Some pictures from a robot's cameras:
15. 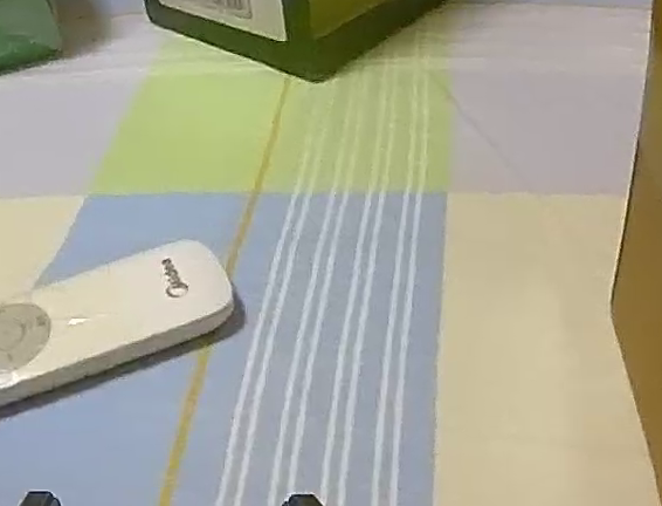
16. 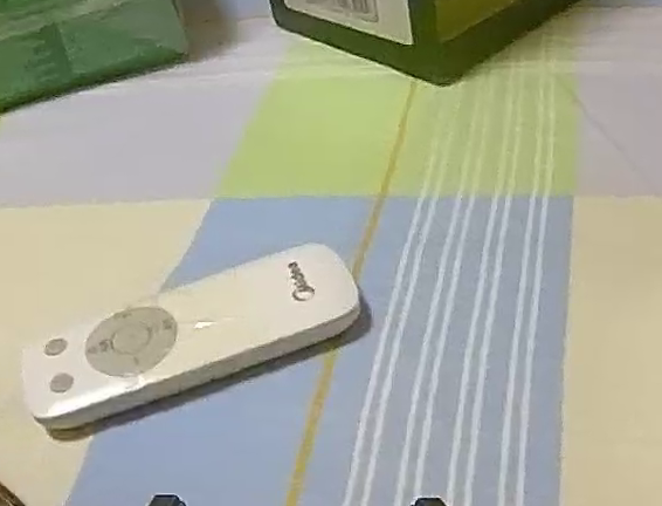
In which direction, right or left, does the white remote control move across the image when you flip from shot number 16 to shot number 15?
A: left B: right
A

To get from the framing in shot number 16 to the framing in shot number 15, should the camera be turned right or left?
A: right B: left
A

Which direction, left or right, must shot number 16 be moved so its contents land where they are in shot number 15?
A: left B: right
A

